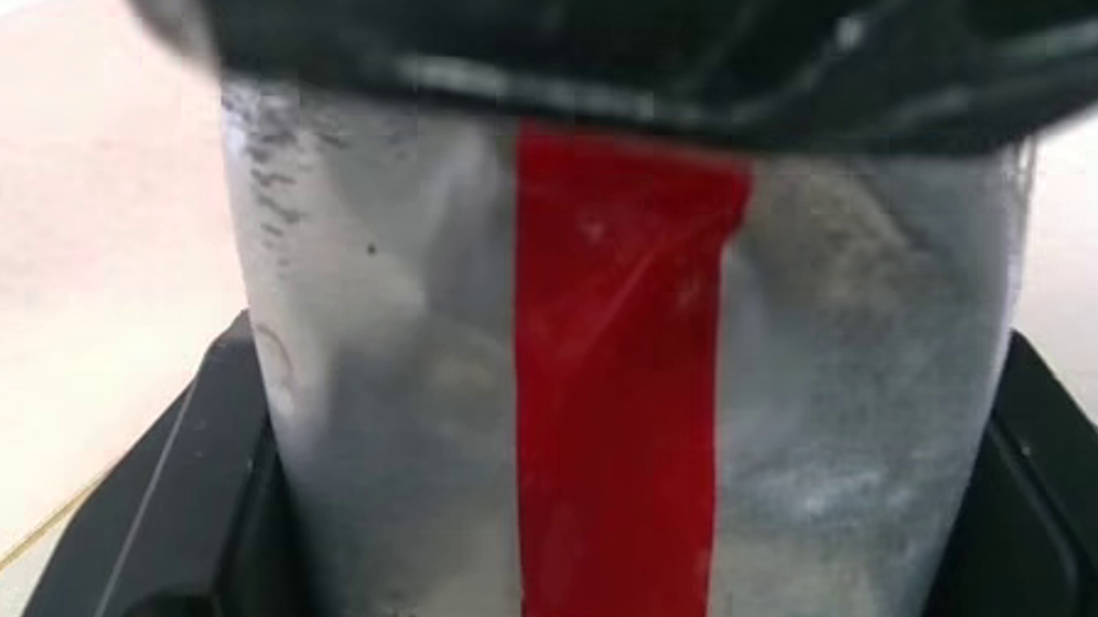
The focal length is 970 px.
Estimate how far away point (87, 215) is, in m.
0.382
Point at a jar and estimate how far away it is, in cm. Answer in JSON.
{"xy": [620, 478], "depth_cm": 5.8}
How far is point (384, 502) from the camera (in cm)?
6.1
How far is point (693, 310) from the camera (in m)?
0.055
